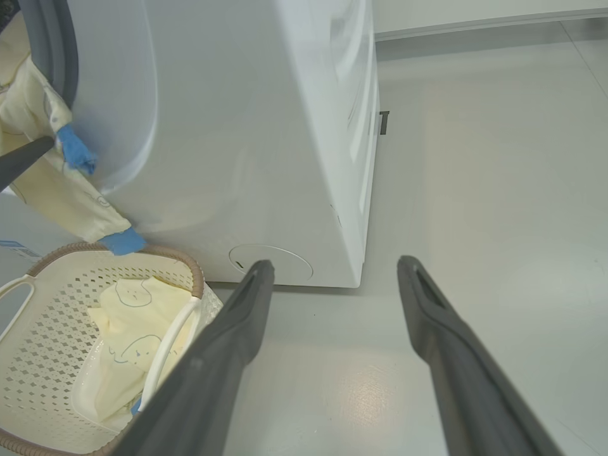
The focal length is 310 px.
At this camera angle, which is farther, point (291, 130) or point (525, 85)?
point (525, 85)

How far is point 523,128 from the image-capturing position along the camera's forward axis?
588 millimetres

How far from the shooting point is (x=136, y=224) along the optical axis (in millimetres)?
396

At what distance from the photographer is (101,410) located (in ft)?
1.427

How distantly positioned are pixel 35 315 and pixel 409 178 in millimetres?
627

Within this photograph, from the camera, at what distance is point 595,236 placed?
16.23 inches

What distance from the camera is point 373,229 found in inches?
20.84

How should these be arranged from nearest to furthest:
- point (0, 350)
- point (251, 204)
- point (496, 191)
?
point (251, 204), point (0, 350), point (496, 191)

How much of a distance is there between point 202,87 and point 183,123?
1.57 inches

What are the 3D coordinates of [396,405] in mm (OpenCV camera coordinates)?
(111, 215, 353)

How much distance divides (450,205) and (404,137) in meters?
0.210

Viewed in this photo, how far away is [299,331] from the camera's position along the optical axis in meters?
0.450

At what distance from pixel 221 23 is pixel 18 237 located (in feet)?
1.696

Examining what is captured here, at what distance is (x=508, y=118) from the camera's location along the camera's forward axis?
61.5 centimetres

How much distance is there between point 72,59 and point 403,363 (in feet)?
1.453

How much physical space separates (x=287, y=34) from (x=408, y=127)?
55.3 centimetres

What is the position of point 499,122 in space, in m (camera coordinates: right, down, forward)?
(0.399, -0.217, 0.615)

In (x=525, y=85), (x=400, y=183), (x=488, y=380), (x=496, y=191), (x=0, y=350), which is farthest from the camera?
(x=525, y=85)

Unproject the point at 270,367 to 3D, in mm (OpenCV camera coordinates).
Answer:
(-46, 193, 429)

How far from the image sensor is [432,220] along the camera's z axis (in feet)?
1.674

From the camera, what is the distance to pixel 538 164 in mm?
521

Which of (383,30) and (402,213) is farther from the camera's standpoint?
(383,30)

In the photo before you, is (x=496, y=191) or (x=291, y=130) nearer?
(x=291, y=130)
